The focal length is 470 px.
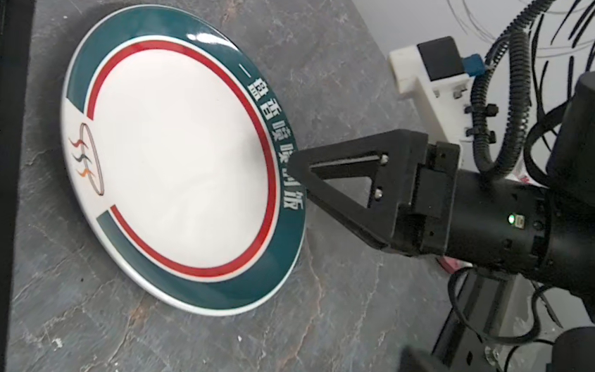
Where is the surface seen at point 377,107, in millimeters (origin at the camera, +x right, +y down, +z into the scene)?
(84, -86, 569)

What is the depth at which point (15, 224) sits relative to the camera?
15.3 cm

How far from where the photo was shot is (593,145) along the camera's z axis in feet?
1.01

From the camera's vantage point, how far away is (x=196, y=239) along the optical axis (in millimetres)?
308

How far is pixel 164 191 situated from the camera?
299 mm

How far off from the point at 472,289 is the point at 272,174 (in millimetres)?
293

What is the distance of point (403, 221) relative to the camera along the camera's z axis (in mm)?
331

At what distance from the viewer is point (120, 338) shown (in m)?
0.26

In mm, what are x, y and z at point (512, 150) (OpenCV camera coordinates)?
(122, -23, 321)

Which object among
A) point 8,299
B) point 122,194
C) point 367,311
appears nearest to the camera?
point 8,299

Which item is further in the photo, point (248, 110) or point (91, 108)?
point (248, 110)

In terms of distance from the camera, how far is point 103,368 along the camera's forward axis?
244 millimetres

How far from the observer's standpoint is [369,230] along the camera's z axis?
1.070 ft

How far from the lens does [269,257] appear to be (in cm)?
34.4

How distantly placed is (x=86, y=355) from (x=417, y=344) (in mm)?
313

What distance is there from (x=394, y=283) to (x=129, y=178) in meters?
0.28

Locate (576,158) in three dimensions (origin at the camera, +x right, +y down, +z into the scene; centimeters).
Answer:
(15.0, -1.9, 31.4)

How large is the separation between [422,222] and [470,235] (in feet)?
0.11

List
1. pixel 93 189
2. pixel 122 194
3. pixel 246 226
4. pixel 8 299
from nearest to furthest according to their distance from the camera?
pixel 8 299, pixel 93 189, pixel 122 194, pixel 246 226

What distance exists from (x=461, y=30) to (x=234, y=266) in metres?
0.46

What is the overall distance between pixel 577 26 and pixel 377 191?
386 mm

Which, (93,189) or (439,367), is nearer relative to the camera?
(439,367)

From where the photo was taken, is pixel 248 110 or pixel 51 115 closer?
pixel 51 115
